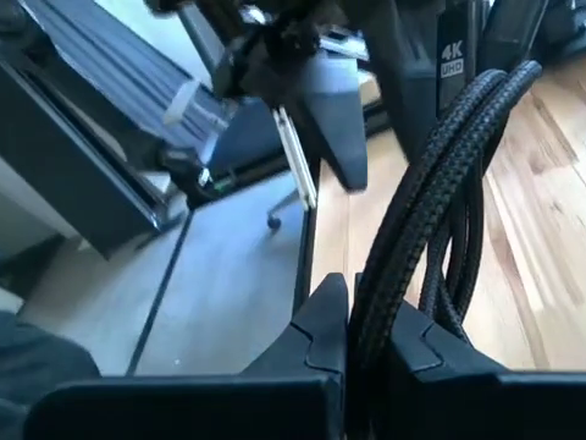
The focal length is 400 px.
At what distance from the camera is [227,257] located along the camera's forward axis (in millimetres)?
2166

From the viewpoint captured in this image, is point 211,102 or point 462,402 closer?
point 462,402

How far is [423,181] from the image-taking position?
0.075 m

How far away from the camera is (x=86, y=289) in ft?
9.655

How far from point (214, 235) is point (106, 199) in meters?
0.925

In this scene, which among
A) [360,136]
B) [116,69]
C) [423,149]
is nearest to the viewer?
[423,149]

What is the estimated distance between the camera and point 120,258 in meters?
2.948

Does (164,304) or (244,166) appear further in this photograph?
(164,304)

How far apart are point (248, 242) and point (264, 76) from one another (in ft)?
6.427

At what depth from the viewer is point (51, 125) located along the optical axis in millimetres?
2426

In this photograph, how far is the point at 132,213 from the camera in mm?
2852

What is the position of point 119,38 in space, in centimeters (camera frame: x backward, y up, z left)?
(-267.7, 120.4, 115.2)

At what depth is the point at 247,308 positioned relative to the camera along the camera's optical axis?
1809 mm

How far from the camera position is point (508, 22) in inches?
5.85

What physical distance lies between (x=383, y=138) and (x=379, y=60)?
18.36 inches

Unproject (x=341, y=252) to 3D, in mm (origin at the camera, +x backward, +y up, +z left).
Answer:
(-496, -41, -61)

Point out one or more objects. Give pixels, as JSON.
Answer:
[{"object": "black braided USB cable", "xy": [431, 194]}]

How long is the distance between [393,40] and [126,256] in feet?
9.999
